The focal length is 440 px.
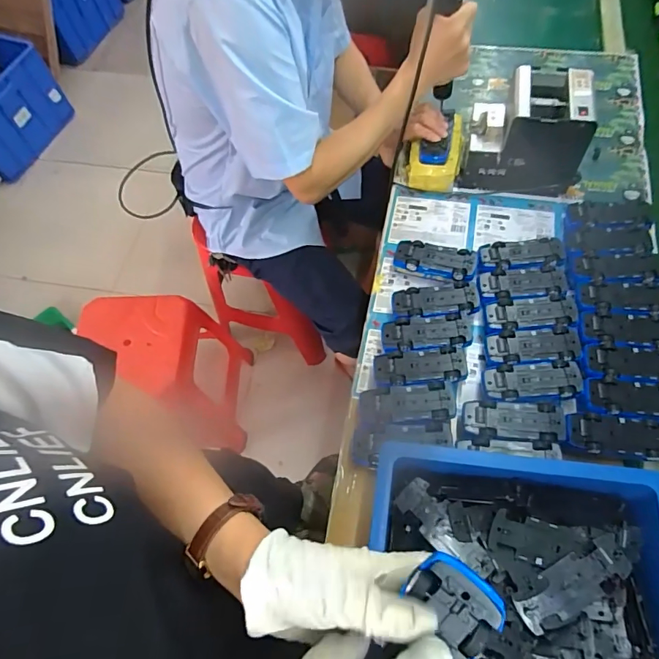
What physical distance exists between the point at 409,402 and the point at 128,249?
1.963 m

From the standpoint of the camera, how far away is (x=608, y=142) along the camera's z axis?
32.51 inches

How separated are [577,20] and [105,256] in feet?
6.626

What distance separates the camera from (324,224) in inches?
48.96

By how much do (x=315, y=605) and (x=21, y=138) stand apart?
94.25 inches

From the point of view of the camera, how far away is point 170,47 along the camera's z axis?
2.399 ft

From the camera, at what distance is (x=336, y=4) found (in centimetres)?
89.3

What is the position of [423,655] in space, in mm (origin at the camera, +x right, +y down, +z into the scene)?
(50, 174, 214)

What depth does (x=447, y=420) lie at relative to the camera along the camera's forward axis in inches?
22.09

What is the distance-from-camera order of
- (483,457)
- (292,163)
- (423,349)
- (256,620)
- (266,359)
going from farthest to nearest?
(266,359) > (292,163) > (423,349) > (483,457) > (256,620)

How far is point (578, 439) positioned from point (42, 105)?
242.1cm

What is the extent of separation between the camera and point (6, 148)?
6.500 ft

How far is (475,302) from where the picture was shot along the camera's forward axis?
2.115 feet

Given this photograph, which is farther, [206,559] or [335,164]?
[335,164]

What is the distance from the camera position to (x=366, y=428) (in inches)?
22.58

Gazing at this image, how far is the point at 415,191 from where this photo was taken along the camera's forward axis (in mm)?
817

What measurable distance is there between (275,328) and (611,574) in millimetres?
1047

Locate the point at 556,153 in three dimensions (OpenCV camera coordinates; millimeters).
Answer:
(370, -282, 706)

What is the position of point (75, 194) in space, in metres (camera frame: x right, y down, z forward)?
(-1.116, -0.587, 2.107)

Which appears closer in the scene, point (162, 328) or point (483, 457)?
point (483, 457)

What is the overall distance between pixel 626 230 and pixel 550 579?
0.544m

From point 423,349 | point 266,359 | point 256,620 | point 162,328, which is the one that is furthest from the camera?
point 266,359

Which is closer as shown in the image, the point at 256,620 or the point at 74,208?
the point at 256,620
